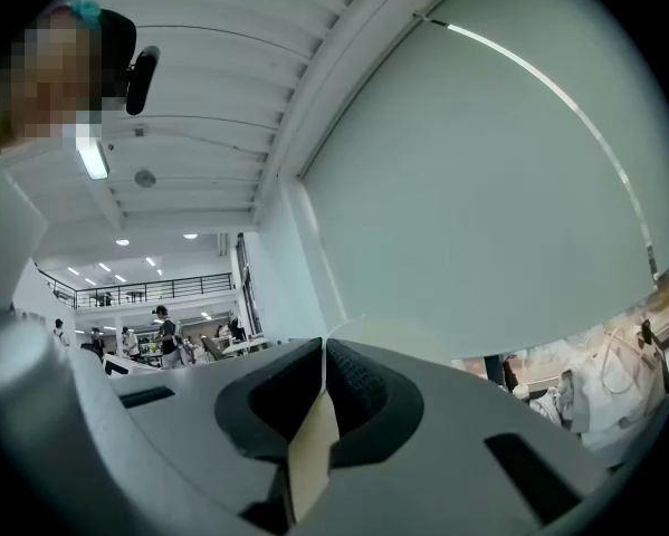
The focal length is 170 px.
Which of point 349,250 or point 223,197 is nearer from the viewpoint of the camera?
point 349,250

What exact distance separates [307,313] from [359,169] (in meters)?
1.196

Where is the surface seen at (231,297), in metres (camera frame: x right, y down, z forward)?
(-3.755, 1.119, 5.579)

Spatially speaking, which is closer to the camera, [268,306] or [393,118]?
[393,118]

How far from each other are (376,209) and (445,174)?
1.408 feet

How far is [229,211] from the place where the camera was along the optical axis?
2.137 metres

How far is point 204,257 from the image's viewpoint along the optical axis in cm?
524.4

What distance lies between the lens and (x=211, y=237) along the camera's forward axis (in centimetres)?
531.2

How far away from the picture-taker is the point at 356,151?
1022 mm

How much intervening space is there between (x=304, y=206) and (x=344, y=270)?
2.470 feet

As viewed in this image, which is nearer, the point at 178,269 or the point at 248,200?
the point at 248,200

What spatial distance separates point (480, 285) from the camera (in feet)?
1.985

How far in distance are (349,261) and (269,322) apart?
1881 millimetres

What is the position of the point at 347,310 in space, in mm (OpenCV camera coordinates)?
(107, 340, 1318)

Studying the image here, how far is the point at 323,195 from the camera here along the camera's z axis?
1.379m

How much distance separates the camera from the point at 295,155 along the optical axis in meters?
1.412

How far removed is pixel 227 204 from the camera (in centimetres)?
200.6
